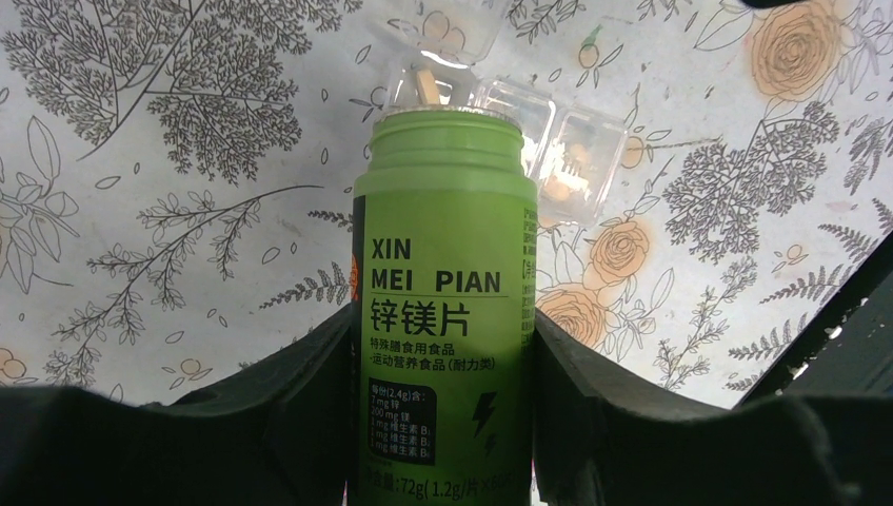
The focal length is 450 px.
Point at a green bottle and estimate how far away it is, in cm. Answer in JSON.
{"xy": [445, 263], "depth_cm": 9.9}
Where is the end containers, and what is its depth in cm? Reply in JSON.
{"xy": [574, 158], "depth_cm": 18.2}
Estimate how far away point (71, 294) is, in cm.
16.8
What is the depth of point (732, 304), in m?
0.217
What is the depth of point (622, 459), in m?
0.061
